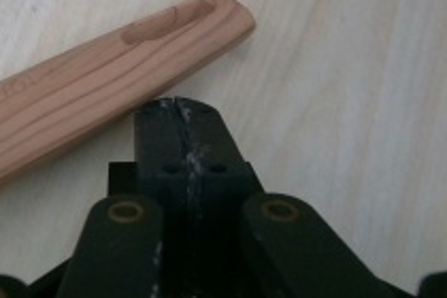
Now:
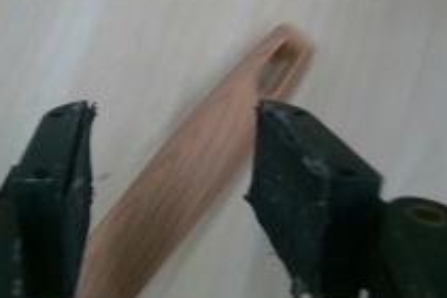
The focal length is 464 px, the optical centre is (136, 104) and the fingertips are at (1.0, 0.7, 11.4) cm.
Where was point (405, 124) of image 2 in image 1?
[301, 46]
